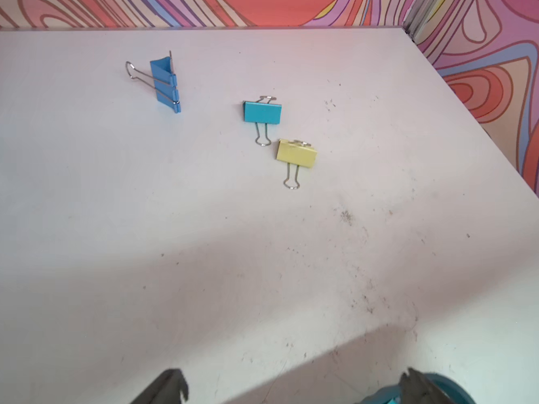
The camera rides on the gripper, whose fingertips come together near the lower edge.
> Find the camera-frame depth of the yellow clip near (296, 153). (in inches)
14.0
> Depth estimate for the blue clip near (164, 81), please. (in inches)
12.8
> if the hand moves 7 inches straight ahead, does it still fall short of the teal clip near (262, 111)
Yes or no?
Yes
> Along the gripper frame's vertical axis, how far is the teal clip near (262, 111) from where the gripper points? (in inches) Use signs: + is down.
-2.3
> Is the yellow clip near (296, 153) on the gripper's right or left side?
right
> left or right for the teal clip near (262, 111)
left
